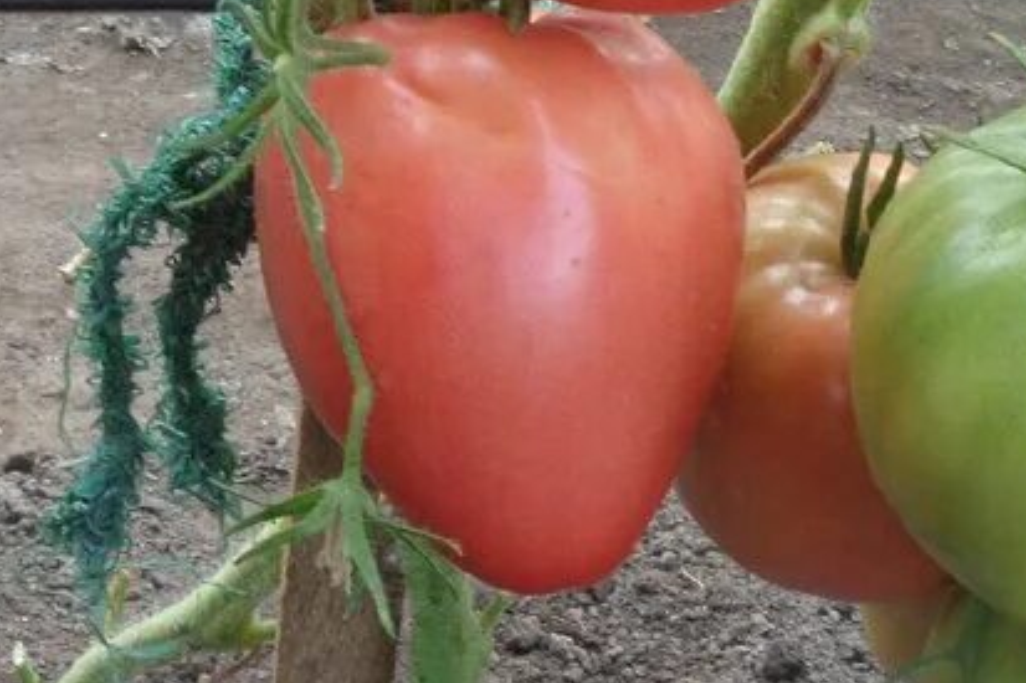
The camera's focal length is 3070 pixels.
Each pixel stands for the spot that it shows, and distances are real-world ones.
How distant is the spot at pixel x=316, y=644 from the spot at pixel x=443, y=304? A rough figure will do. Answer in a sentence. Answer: Between the spot at pixel x=443, y=304 and the spot at pixel x=316, y=644, the distance is 19 cm.
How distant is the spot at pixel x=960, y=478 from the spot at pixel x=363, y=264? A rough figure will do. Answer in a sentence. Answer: Between the spot at pixel x=363, y=264 and the spot at pixel x=960, y=478, the distance is 10 cm.
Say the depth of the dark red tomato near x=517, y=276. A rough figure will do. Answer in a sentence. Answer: The distance between the lens and the dark red tomato near x=517, y=276 is 46 cm.
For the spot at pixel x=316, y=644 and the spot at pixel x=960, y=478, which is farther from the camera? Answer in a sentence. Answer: Of the spot at pixel x=316, y=644 and the spot at pixel x=960, y=478, the more distant from the viewpoint is the spot at pixel x=316, y=644.
